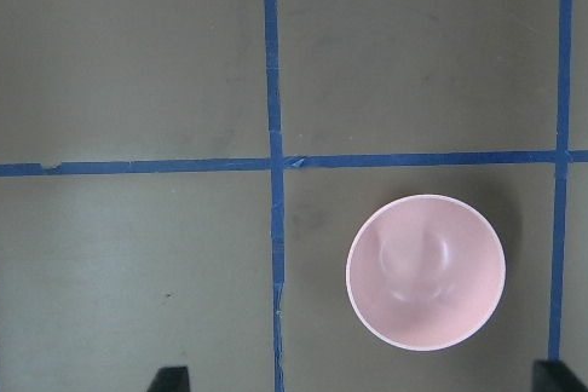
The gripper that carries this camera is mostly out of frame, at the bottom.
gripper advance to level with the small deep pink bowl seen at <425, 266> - 0.306 meters
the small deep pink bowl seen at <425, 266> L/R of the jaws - right
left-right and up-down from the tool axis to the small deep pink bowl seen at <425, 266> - right: 0.077 meters and down: 0.051 meters
